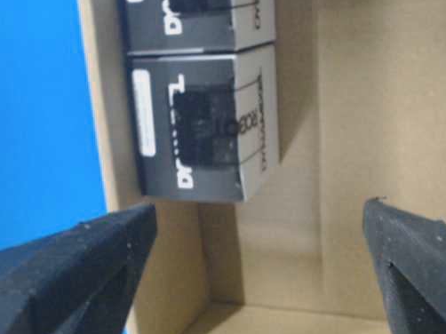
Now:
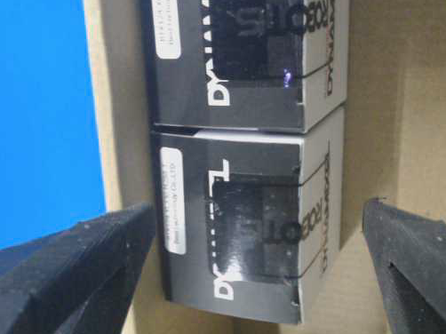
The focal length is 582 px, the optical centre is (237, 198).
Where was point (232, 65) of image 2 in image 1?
[181, 1]
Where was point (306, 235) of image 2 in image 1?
[244, 132]
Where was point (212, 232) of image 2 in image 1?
[174, 134]
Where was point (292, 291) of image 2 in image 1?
[235, 175]
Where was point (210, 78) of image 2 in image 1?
[166, 13]
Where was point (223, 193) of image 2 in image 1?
[180, 101]
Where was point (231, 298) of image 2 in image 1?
[191, 186]
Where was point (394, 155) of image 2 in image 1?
[314, 80]
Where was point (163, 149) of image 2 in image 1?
[134, 72]
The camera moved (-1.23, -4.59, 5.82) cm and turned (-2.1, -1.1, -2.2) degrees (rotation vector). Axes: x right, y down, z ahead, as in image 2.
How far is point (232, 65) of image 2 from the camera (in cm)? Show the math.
Same point in image 1: (181, 1)
Lens distortion: small
With the camera's turn undone = (181, 1) rotated by (2.1, 1.1, 2.2) degrees = (200, -25)
Parallax in y = -25 - 65 = -90 px
Pixels from centre = -25 - 198 = -223 px
Depth = (focal length * move down - pixels from centre * move ahead) / parallax = (582 * (-4.59) - (-223) * 5.82) / (-90) = (-2671.38 - (-1297.86)) / (-90) = -1373.52 / (-90) = 15.3 cm
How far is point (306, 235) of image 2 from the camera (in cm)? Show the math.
Same point in image 1: (244, 132)
Lens distortion: small
With the camera's turn undone = (244, 132) rotated by (2.1, 1.1, 2.2) degrees = (258, 111)
Parallax in y = 111 - 235 = -124 px
Pixels from centre = 111 - 198 = -87 px
Depth = (focal length * move down - pixels from centre * move ahead) / parallax = (582 * (-4.59) - (-87) * 5.82) / (-124) = (-2671.38 - (-506.34)) / (-124) = -2165.04 / (-124) = 17.5 cm
